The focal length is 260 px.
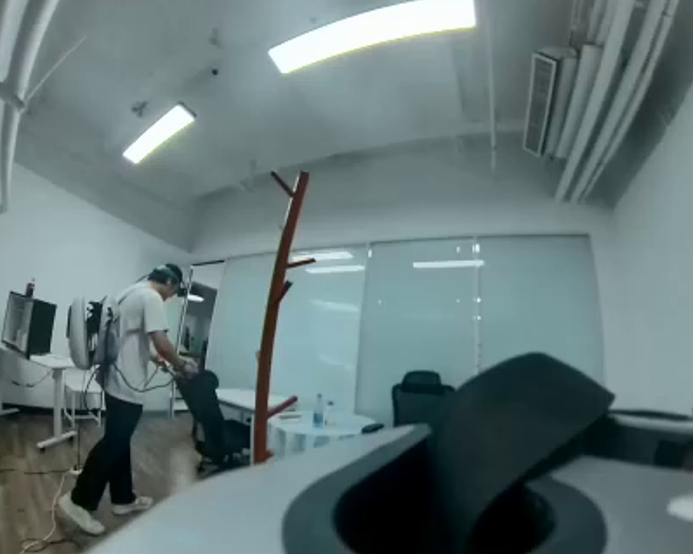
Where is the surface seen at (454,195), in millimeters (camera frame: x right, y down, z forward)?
(1106, -902, 2590)

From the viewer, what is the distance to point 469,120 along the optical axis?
7.256 ft

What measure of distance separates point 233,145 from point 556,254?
12.646 ft

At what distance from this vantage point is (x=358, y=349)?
8.234 feet

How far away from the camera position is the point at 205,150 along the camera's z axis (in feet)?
10.858

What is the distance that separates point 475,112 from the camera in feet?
6.923

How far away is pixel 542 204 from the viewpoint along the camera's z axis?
2108mm

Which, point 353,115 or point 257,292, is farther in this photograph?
point 257,292

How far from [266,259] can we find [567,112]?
352.4cm

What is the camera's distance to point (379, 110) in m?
2.393

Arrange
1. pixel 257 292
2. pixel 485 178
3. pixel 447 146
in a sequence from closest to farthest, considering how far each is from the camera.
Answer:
pixel 485 178 < pixel 447 146 < pixel 257 292

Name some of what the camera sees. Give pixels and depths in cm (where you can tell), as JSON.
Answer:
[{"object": "coat rack", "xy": [271, 316], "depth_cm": 71.0}, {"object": "cloth", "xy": [525, 422]}]

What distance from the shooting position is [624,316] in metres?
1.429

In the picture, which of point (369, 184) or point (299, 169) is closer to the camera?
point (369, 184)

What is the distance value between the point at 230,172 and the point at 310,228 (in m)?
1.566

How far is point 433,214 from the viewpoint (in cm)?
262.8

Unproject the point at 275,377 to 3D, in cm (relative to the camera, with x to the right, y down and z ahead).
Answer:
(-81.6, 108.0, 284.8)

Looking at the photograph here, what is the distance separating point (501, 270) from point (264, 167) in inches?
126.68
